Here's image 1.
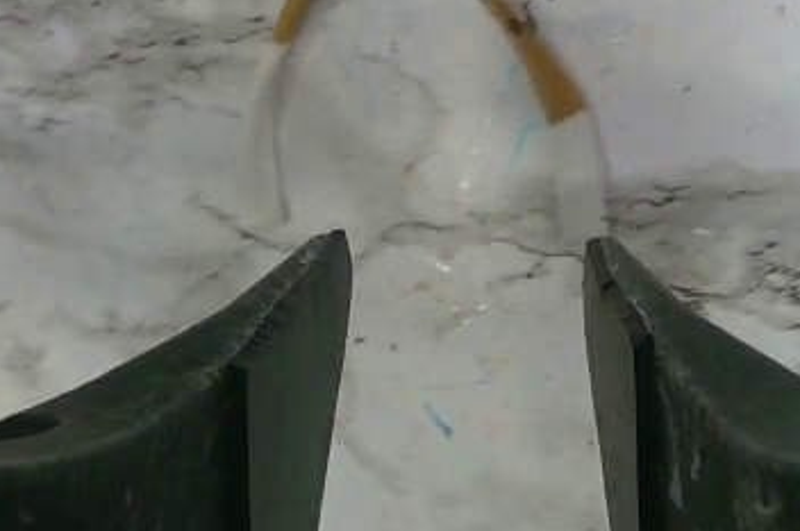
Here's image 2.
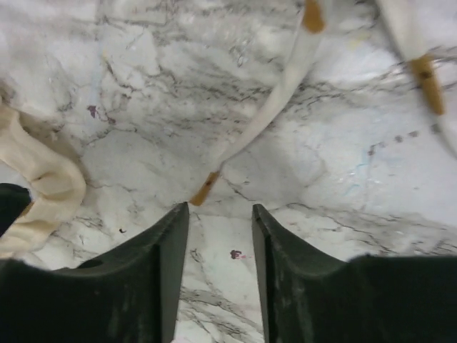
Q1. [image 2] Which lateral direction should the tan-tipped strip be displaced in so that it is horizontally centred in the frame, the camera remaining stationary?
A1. Left.

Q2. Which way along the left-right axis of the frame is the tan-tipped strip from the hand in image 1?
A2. Right.

